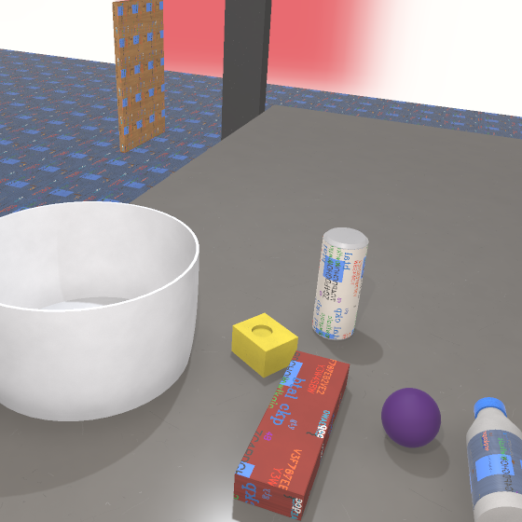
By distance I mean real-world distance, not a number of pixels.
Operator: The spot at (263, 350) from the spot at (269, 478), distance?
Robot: about 7 in
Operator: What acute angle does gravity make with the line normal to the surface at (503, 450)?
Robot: about 6 degrees
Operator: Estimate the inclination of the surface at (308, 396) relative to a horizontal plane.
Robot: about 0 degrees
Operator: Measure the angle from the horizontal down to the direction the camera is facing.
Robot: about 28 degrees
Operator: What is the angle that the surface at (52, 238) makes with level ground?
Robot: about 89 degrees
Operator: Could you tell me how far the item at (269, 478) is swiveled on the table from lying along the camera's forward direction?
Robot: about 17 degrees
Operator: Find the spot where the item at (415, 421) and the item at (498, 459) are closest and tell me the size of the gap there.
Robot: about 1 in
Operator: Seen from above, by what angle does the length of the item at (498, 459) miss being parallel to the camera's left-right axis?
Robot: about 77 degrees
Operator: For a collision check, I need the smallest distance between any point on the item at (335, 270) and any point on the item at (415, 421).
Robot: about 5 in
